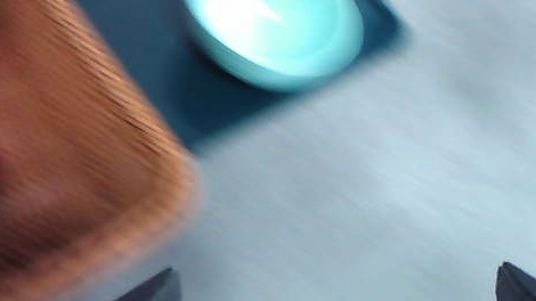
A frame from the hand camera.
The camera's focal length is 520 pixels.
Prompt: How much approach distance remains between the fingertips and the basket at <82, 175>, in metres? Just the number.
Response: 0.189

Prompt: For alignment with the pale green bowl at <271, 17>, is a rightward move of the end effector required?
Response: Nope

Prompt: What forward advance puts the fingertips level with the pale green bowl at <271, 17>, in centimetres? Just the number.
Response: 33.8

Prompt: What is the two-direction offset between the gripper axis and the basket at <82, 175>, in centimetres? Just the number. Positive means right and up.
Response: (-15.8, -5.1)

